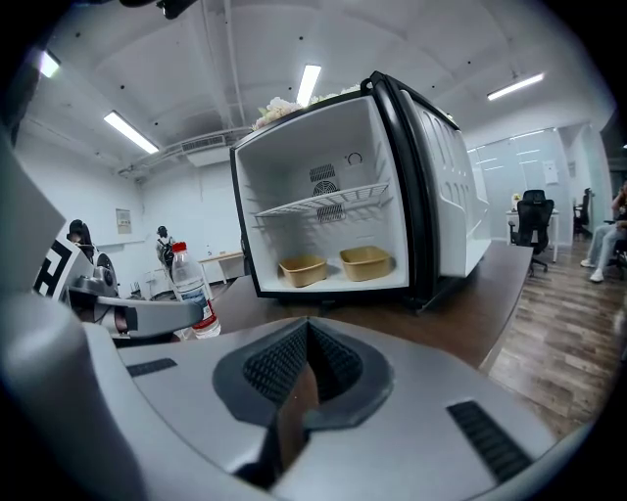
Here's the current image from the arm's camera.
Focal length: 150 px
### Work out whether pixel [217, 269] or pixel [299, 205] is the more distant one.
Pixel [217, 269].

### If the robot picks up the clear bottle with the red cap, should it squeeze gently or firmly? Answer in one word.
Gently

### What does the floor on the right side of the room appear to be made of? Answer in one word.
Wood

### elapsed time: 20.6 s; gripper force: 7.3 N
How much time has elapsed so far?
20.6 seconds

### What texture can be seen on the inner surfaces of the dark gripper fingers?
They are covered in a fine grid of small raised bumps.

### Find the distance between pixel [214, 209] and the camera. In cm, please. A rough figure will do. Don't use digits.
Three hundred nine centimetres.

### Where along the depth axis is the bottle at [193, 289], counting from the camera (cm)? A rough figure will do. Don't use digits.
Twenty-six centimetres.

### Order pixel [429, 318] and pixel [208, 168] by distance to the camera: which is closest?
Pixel [429, 318].

